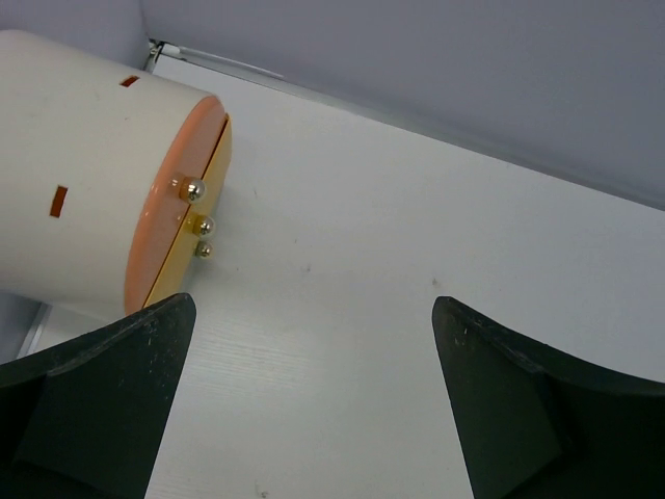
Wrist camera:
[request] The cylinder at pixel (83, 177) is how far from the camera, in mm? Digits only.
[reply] 274
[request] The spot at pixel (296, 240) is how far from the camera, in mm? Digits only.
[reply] 568
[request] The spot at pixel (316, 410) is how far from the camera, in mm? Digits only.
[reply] 499
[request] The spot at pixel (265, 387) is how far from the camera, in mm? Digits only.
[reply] 494
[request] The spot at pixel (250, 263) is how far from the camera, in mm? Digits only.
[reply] 541
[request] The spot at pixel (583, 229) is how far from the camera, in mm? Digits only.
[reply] 700
